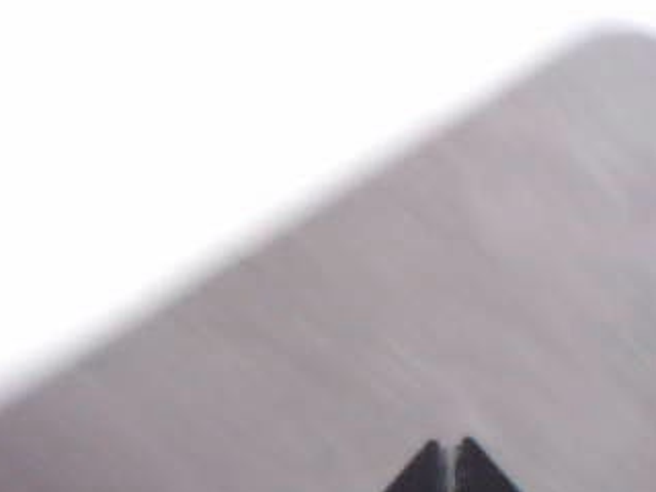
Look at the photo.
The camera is nineteen inches above the table.
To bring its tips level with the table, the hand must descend fifteen inches.
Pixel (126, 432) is zero inches above the table.
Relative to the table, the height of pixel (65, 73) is eight inches.
